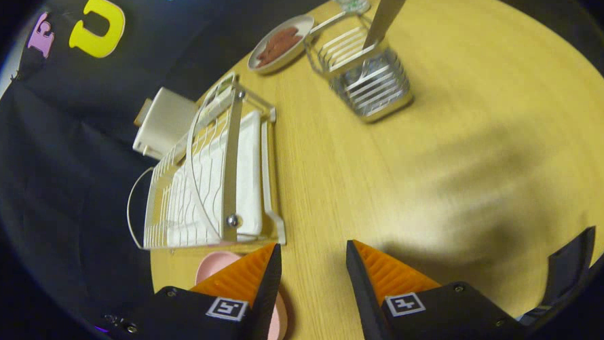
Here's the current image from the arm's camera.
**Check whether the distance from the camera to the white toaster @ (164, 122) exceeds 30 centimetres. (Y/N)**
Y.

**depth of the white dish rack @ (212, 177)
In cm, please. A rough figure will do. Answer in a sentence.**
The camera sees the white dish rack @ (212, 177) at a depth of 41 centimetres.

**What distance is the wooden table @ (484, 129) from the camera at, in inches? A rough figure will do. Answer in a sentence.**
The wooden table @ (484, 129) has a depth from the camera of 6 inches.

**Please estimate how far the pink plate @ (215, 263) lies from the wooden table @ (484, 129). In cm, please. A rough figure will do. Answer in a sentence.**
In the real scene, the pink plate @ (215, 263) and the wooden table @ (484, 129) are separated by 40 centimetres, point to point.

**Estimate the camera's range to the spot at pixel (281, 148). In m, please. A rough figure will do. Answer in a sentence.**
Seen from the camera, the spot at pixel (281, 148) lies at a depth of 0.32 metres.

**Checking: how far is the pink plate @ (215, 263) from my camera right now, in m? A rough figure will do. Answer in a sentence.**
The camera sees the pink plate @ (215, 263) at a depth of 0.30 metres.

